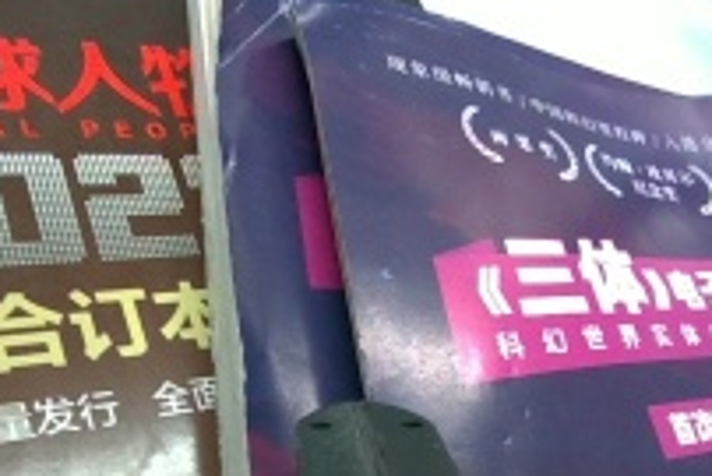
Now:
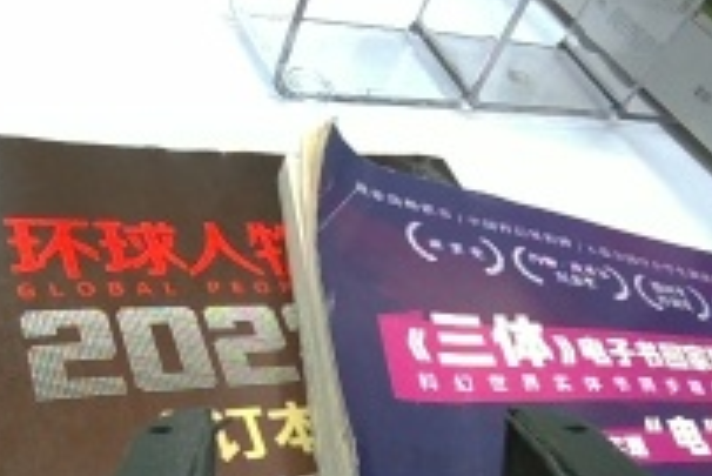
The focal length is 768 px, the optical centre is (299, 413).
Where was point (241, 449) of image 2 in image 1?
[114, 343]
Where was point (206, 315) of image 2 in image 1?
[77, 166]
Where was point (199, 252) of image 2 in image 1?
[72, 81]
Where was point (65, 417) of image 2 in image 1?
out of view
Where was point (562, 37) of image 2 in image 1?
out of view
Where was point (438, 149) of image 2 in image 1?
out of view
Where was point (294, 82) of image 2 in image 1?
out of view
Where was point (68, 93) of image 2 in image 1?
out of view
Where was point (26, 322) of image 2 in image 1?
out of view
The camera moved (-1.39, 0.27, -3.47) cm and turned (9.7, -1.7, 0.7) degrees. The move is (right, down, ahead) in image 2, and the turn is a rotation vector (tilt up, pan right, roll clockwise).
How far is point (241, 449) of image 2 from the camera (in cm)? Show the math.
Match in image 1: (114, 343)
Lens distortion: small
Without the rotation = (114, 343) rotated by (-9.7, 1.7, -0.7) degrees = (138, 475)
Shift in x = 138 − 241 = -103 px
Pixels from centre = 138 − 299 = -161 px
Depth = (focal length × move right − pixels from centre × move ahead) / shift = (768 × (-1.39) − (-161) × (-3.47)) / (-103) = (-1067.52 − 558.67) / (-103) = -1626.19 / (-103) = 15.8 cm
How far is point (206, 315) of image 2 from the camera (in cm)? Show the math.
Match in image 1: (77, 166)
Lens distortion: small
Without the rotation = (77, 166) rotated by (-9.7, 1.7, -0.7) degrees = (107, 307)
Shift in x = 107 − 206 = -99 px
Pixels from centre = 107 − 299 = -192 px
Depth = (focal length × move right − pixels from centre × move ahead) / shift = (768 × (-1.39) − (-192) × (-3.47)) / (-99) = (-1067.52 − 666.24) / (-99) = -1733.76 / (-99) = 17.5 cm
